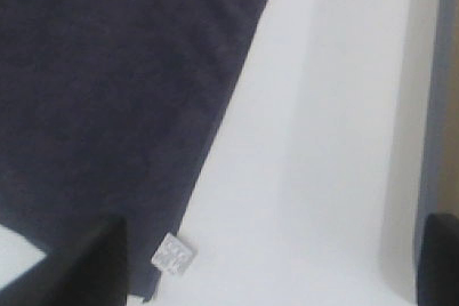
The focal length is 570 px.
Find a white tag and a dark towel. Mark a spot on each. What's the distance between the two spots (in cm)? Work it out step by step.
White tag: at (172, 257), depth ≈ 47.5 cm
Dark towel: at (81, 30), depth ≈ 53.3 cm
Offset in the image plane ≈ 21.8 cm
Depth offset = 53.3 - 47.5 = 5.8 cm
Straight-line distance = √(offset in the image plane² + depth offset²) = √(21.8² + 5.8²) = 22.6 cm
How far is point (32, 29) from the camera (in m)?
0.53
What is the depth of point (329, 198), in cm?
49.1
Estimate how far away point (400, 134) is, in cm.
50.6
